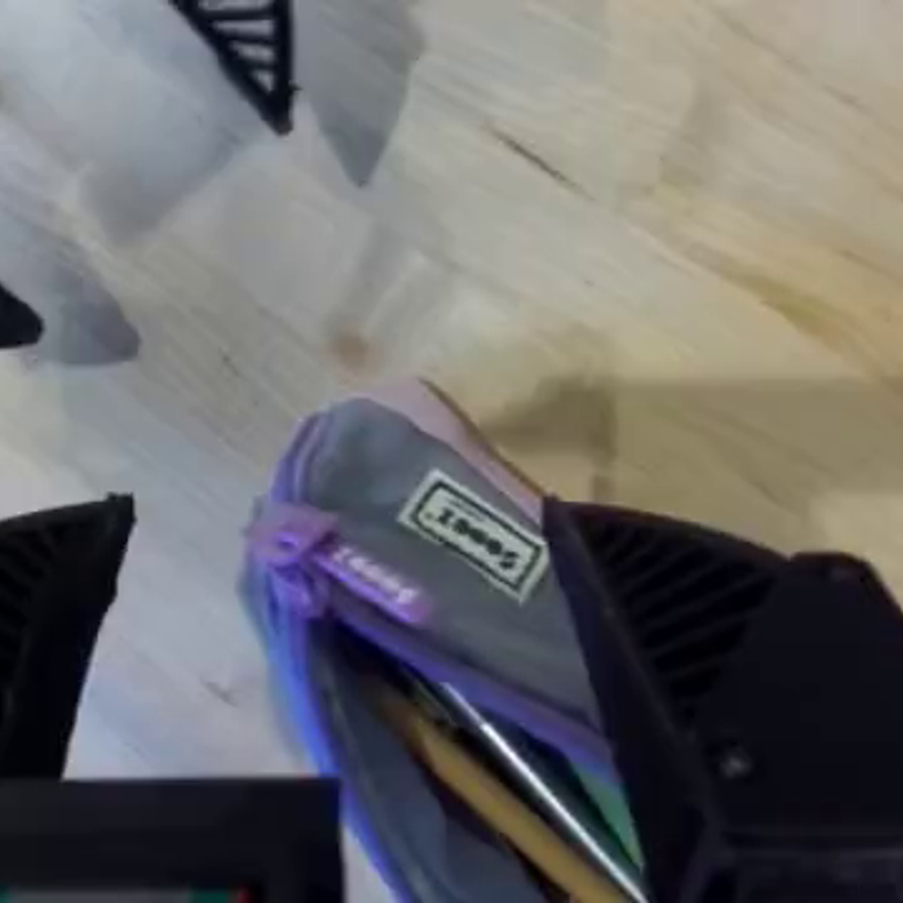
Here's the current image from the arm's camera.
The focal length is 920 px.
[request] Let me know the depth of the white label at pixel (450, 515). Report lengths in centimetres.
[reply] 24.4 centimetres.
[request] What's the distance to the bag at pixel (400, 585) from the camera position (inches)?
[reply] 8.8 inches.
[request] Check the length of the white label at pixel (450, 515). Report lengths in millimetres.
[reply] 39 millimetres.
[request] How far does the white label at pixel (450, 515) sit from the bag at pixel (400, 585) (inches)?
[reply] 1.2 inches.
